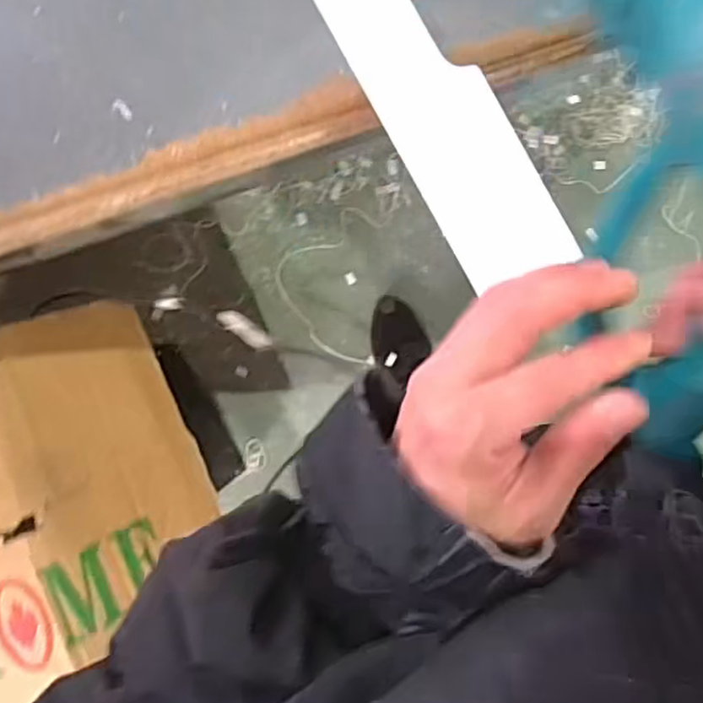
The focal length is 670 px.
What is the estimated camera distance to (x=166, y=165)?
20.76 inches

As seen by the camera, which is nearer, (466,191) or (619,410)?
(619,410)

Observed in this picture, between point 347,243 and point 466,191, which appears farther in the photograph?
point 347,243

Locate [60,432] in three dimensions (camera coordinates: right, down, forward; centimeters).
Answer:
(-30.4, 7.7, 81.6)

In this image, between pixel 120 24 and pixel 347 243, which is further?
pixel 347 243

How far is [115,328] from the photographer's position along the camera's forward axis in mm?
859

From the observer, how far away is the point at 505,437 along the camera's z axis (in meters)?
0.241

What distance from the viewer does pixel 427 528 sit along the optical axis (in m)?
0.257

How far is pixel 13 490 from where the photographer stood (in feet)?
2.649

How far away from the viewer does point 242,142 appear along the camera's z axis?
0.513 m

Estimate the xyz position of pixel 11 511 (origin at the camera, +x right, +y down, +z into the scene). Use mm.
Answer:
(-345, 157, 810)

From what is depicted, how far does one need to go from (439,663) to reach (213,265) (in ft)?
3.752

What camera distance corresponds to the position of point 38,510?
80.4 cm

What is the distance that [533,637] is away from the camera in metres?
0.231

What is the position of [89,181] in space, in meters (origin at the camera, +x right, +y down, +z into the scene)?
(-0.190, -0.135, 0.534)

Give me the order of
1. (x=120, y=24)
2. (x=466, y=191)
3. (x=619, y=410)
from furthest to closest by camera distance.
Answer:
(x=120, y=24), (x=466, y=191), (x=619, y=410)

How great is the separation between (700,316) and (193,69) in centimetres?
41.6

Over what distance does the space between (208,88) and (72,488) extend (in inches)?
19.54

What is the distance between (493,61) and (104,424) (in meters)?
0.605

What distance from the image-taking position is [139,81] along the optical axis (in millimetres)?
521

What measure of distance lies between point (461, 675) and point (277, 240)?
1101 millimetres

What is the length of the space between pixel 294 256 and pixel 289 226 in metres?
0.058

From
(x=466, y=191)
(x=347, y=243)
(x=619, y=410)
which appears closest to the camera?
(x=619, y=410)
